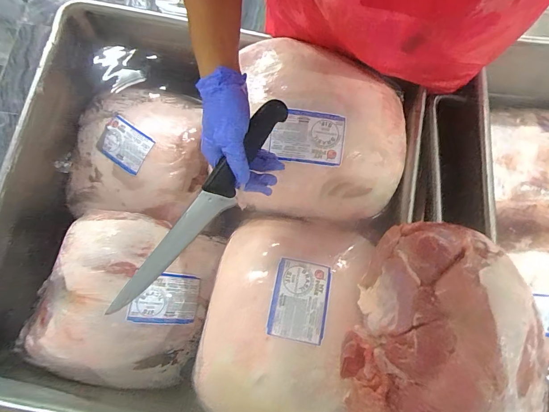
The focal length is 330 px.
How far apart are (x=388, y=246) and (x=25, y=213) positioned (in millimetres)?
565

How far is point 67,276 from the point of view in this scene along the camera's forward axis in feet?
1.546

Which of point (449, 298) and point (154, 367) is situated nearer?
point (449, 298)

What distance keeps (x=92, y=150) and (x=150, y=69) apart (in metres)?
0.186

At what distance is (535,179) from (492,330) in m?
0.533

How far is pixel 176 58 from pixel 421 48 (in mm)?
459

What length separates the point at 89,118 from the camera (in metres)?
0.633

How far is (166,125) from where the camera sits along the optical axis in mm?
595

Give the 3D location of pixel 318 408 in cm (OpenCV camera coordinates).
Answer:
(5.7, 26.1, 43.0)

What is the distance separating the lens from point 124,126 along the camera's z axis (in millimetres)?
590

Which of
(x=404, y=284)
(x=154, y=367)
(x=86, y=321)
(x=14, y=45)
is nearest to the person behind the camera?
(x=404, y=284)

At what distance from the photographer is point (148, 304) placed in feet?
1.602

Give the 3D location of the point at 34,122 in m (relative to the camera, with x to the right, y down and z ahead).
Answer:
(-0.388, -0.135, 0.538)

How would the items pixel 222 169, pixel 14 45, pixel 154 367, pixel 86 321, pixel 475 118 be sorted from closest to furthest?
pixel 222 169, pixel 86 321, pixel 154 367, pixel 475 118, pixel 14 45

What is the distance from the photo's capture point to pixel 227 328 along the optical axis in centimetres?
45.7

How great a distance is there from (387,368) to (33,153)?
0.613 m

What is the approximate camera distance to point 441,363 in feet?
1.022

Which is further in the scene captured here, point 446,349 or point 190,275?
point 190,275

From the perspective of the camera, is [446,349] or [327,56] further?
[327,56]

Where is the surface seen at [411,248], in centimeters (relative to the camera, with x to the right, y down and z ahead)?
(14.5, 4.5, 35.2)

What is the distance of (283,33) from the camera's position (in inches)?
21.88

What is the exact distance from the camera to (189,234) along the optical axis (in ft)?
1.277

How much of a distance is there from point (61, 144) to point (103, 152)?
8.8 centimetres
